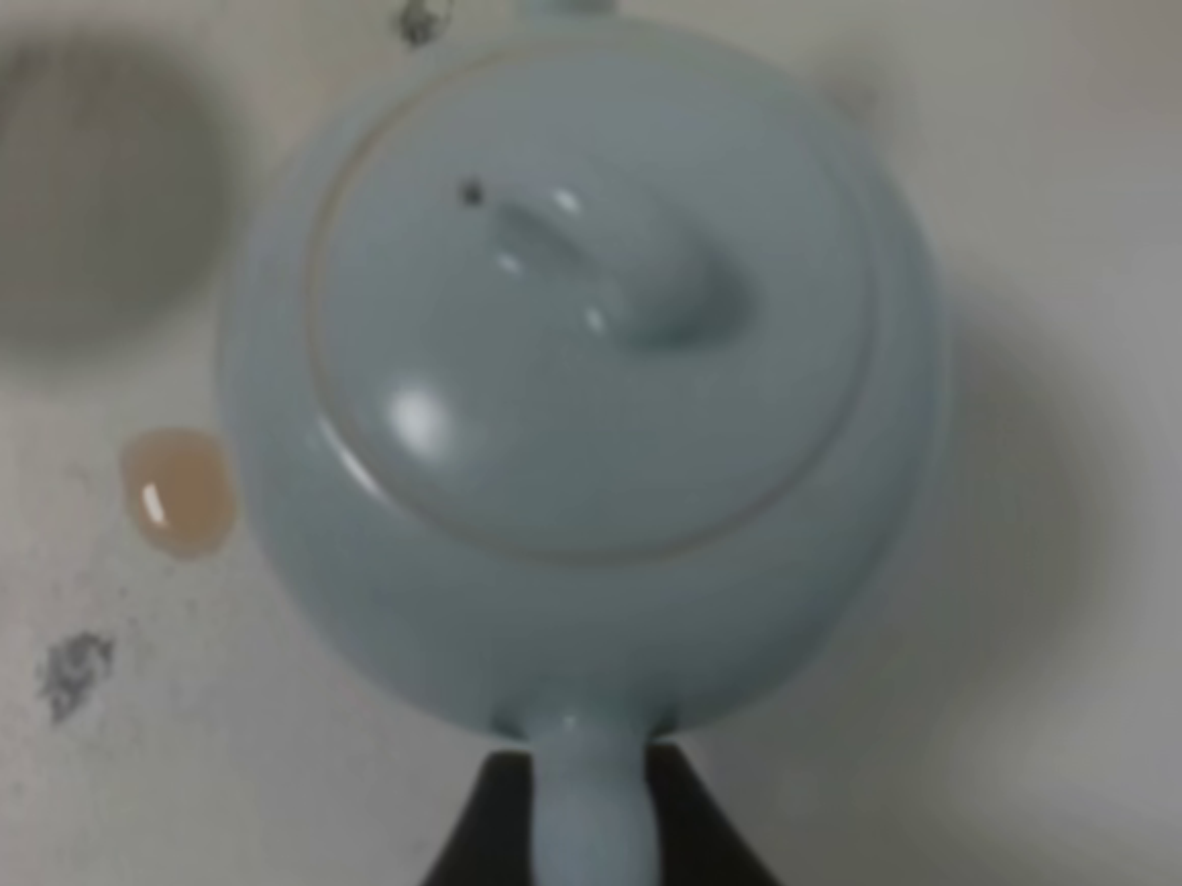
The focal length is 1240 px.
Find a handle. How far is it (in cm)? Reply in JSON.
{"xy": [596, 854], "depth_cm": 9.3}
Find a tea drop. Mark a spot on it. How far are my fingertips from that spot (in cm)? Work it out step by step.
Where the fingertips would meet: at (560, 800), depth ≈ 12.0 cm
Tea drop: at (174, 467), depth ≈ 17.9 cm
Ahead = object depth - fingertip depth = 17.9 - 12.0 = 5.9 cm
Right of the fingertips ≈ -5.4 cm
Down from the fingertips ≈ -3.3 cm
Distance = sqrt(ahead^2 + right^2 + down^2) = sqrt(5.9^2 + (-5.4)^2 + (-3.3)^2) = 8.7 cm
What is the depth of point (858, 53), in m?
0.189
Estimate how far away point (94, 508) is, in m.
0.178
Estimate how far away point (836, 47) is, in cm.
19.0
